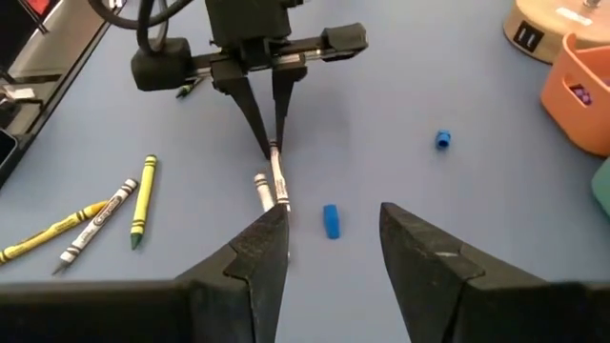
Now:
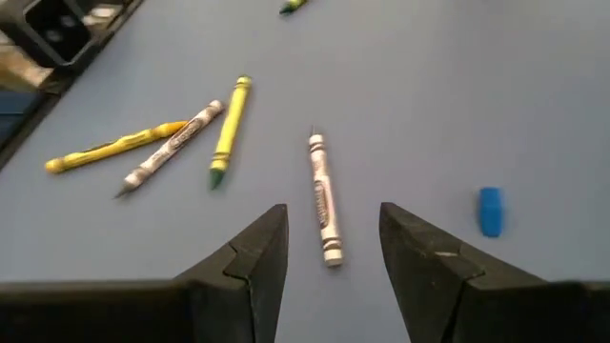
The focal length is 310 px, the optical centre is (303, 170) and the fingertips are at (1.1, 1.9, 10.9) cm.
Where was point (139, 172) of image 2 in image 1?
[71, 250]
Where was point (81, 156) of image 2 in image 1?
[17, 248]
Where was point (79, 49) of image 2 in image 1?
[4, 157]
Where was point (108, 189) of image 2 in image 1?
[45, 269]
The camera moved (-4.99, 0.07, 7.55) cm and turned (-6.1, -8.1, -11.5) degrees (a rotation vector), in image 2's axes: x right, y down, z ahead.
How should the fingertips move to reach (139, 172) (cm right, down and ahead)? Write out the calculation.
Same point in image 1: (71, 250)
Lens distortion: small, but the parallax is too slight for a reliable depth
Depth ≈ 18.9 cm
Right of the camera = (x - centre x) · depth / focal length = (139 - 303) · 18.9 / 310 = -10.0 cm
Down from the camera = (y - centre y) · depth / focal length = (172 - 170) · 18.9 / 310 = 0.1 cm
From the fingertips = (right, down, depth) - fingertips = (-10.0, 0.1, 18.9) - (1.1, 1.9, 10.9) = (-11.1, -1.8, 8.0) cm
Between the fingers? no
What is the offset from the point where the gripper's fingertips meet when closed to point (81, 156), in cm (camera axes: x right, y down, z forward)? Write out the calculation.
Same point in image 1: (17, 248)
Lens distortion: small
Without the rotation = (17, 248) rotated by (6.1, 8.1, 11.5) degrees = (86, 160)
Parallax in x = 86 - 81 = 5 px, too small to triangulate
Depth ≈ 20.0 cm
Right of the camera ≈ -14.5 cm
Down from the camera ≈ -0.9 cm
From the fingertips = (right, down, depth) - fingertips = (-14.5, -0.9, 20.0) - (1.1, 1.9, 10.9) = (-15.6, -2.8, 9.1) cm
Between the fingers? no
